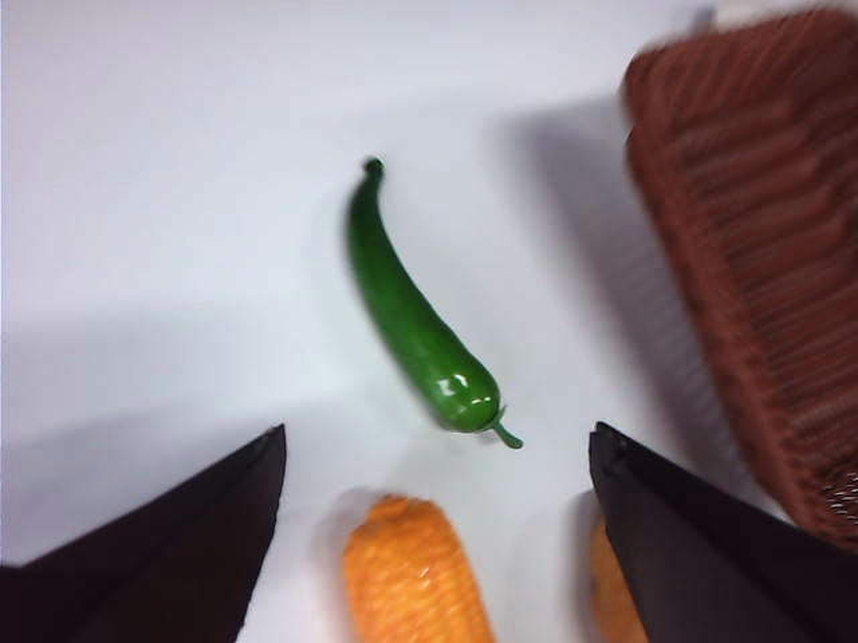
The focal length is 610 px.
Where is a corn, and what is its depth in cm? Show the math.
Pixel: (409, 578)
Opposite edges: (345, 569), (469, 569)
Size in the image = 469 - 345 = 124 px
Actual size ~ 4.7 cm
Depth = focal length * actual size / size in the image = 610 * 4.7 / 124 = 23.1 cm
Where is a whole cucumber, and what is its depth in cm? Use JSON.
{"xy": [418, 323], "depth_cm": 29.3}
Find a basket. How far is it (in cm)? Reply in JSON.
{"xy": [764, 256], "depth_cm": 37.1}
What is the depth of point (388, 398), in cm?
30.3
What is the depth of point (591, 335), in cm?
37.1
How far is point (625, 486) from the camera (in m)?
0.111
